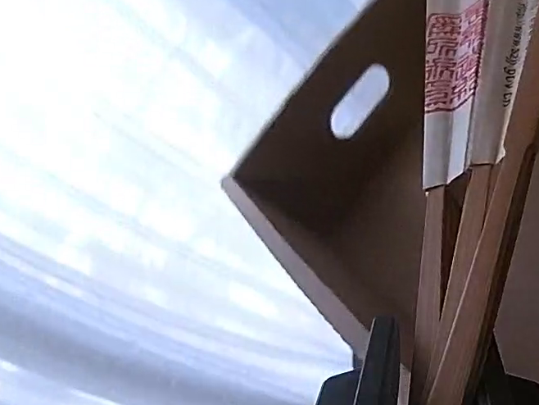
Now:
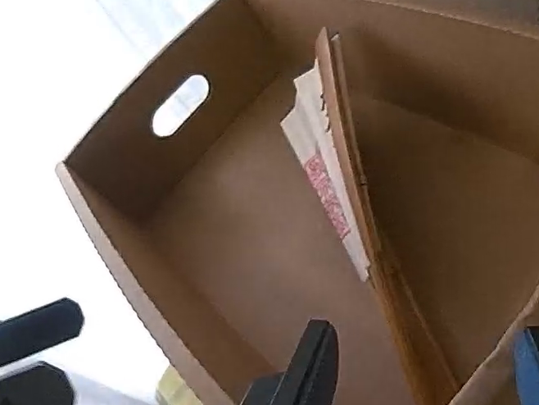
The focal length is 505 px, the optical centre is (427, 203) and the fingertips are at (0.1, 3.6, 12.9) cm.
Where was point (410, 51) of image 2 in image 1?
out of view
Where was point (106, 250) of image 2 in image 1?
[293, 263]
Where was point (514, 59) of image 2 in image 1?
out of view
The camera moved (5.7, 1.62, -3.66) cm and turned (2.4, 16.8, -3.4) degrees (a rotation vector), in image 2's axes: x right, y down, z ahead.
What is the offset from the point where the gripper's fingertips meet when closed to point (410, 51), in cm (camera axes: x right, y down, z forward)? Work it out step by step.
Match in image 1: out of view, so can't triangulate
Estimated depth ≈ 30.5 cm
Right of the camera ≈ -1.0 cm
Down from the camera ≈ -9.5 cm
From the fingertips = (right, down, depth) - fingertips = (-1.0, -9.5, 30.5) - (0.1, 3.6, 12.9) = (-1.1, -13.1, 17.6) cm
Is that point where the fingertips would close? no
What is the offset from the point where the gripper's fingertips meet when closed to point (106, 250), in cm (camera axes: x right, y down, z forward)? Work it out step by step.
Match in image 1: (293, 263)
Lens distortion: too large to triangulate
Estimated depth ≈ 25.0 cm
Right of the camera ≈ -18.6 cm
Down from the camera ≈ 2.7 cm
From the fingertips = (right, down, depth) - fingertips = (-18.6, 2.7, 25.0) - (0.1, 3.6, 12.9) = (-18.7, -0.9, 12.1) cm
Is that point where the fingertips would close? no
